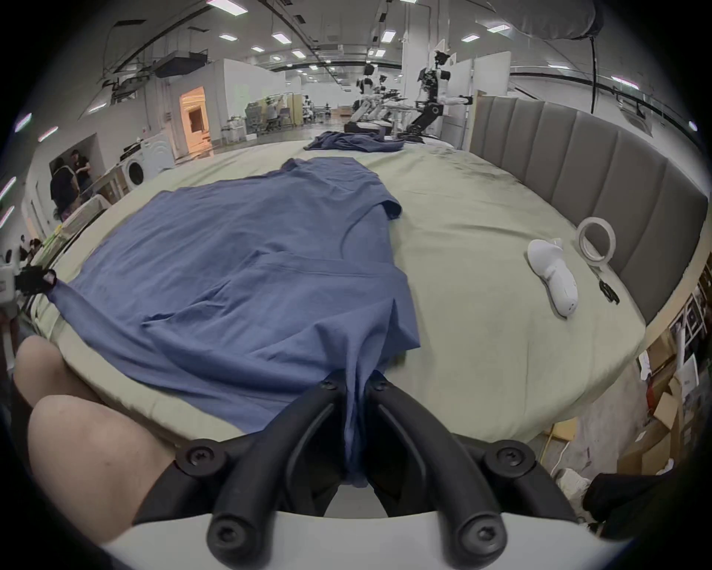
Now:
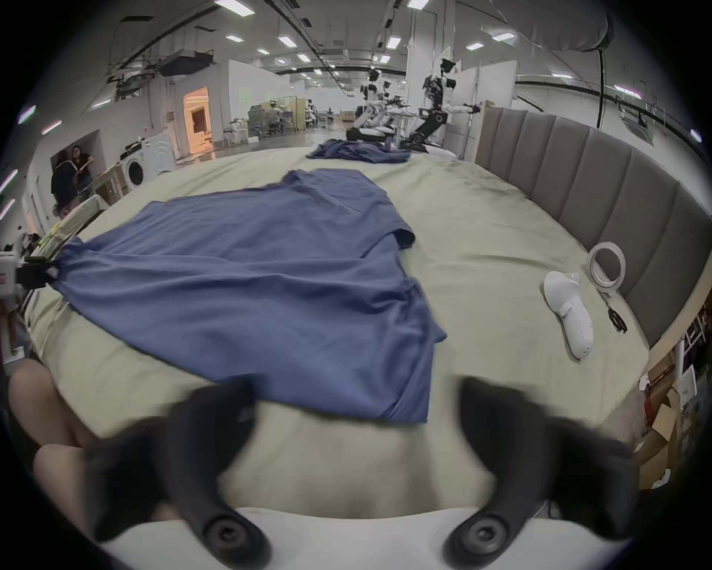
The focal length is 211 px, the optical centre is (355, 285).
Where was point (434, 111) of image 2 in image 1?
[430, 103]
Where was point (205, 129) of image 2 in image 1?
[203, 128]
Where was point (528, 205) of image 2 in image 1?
[520, 188]
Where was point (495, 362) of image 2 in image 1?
[477, 310]
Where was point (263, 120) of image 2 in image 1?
[260, 117]
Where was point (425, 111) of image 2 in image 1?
[421, 104]
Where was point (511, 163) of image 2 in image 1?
[503, 149]
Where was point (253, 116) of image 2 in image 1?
[250, 114]
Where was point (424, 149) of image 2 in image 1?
[420, 140]
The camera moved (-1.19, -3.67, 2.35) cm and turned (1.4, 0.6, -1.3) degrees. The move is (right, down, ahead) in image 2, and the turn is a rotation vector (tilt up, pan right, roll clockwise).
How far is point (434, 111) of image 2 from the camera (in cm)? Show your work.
Same point in image 1: (430, 103)
Lens distortion: too large to triangulate
Depth ~ 179.5 cm
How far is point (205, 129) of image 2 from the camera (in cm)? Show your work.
Same point in image 1: (203, 128)
Lens distortion: too large to triangulate
Depth ~ 464.8 cm
